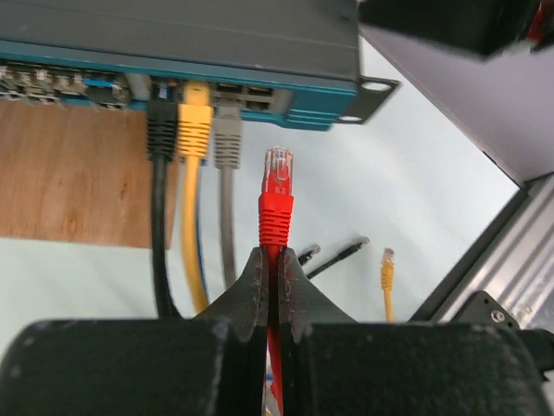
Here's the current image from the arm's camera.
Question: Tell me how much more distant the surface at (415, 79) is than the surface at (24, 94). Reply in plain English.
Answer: From the camera, the surface at (415, 79) is more distant than the surface at (24, 94) by 40.4 cm.

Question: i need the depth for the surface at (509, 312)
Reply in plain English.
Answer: The z-distance from the camera to the surface at (509, 312) is 45.5 cm.

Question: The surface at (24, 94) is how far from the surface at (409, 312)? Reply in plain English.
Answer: The surface at (24, 94) lies at a distance from the surface at (409, 312) of about 43.5 cm.

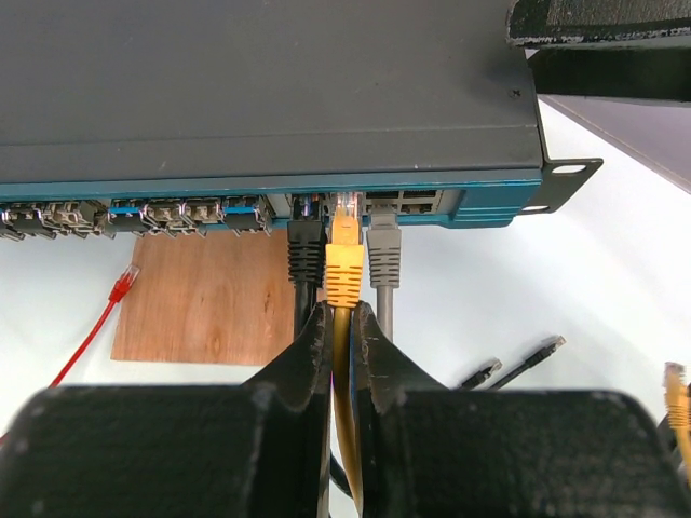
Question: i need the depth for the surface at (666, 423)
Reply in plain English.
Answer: The z-distance from the camera to the surface at (666, 423) is 38.0 cm.

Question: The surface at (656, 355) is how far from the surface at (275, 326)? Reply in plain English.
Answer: The surface at (656, 355) lies at a distance from the surface at (275, 326) of about 37.2 cm.

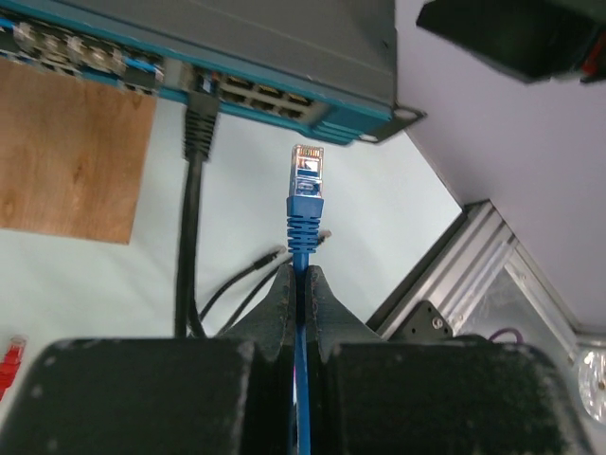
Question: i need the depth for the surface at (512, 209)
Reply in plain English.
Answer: The z-distance from the camera to the surface at (512, 209) is 59.1 cm.

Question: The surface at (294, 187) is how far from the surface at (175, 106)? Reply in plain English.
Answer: The surface at (294, 187) lies at a distance from the surface at (175, 106) of about 35.2 cm.

